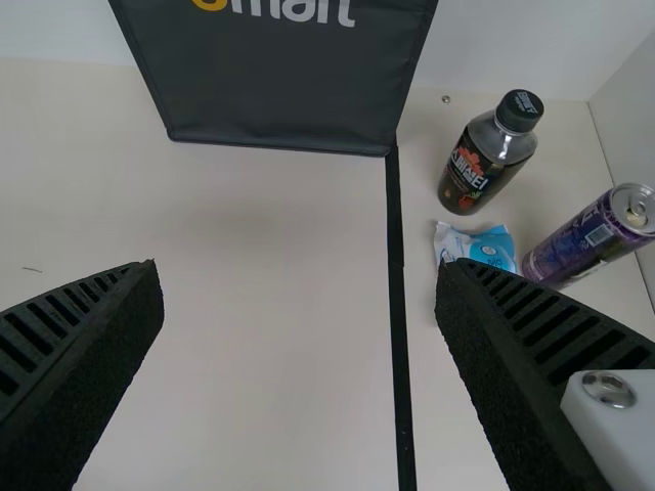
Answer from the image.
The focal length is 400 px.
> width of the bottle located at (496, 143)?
0.072m
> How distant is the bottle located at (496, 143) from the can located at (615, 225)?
0.130m
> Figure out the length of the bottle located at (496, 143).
0.163m
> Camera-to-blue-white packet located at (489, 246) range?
0.431m
